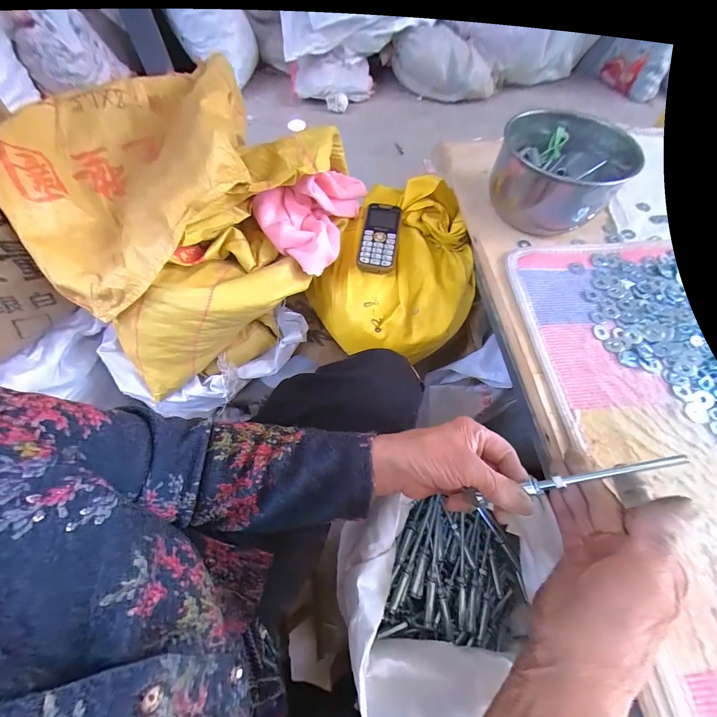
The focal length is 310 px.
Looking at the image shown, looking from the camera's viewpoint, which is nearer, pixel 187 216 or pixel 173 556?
pixel 173 556

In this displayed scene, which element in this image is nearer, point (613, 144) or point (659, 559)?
point (659, 559)

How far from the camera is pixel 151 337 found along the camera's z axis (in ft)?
1.391

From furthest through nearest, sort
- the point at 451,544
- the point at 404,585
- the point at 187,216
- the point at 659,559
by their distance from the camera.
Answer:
the point at 451,544 → the point at 404,585 → the point at 187,216 → the point at 659,559

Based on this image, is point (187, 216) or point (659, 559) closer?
point (659, 559)

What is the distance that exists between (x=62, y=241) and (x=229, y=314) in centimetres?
20.0

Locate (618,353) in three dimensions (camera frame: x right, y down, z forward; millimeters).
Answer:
(297, -6, 351)

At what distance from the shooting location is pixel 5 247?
1.189 ft

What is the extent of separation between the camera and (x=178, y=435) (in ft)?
0.915

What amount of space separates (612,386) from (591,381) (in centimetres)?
2.2

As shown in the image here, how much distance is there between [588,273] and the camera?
410 millimetres

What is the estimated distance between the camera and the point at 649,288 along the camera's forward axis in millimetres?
395

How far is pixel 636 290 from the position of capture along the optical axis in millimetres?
394

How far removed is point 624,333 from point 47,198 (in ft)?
2.290

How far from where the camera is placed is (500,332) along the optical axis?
0.494 metres

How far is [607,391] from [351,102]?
2315 millimetres

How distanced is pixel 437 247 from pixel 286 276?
0.283 meters

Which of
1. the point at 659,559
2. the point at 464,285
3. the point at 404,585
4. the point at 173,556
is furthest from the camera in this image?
the point at 464,285

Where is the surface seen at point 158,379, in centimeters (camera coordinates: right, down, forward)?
(-31.2, 3.3, 47.7)

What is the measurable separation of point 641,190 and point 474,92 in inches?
88.62

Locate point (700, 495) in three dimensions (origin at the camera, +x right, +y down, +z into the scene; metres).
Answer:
(0.318, 0.127, 0.285)

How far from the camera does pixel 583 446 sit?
0.978 ft

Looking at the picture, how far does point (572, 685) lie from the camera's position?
6.54 inches
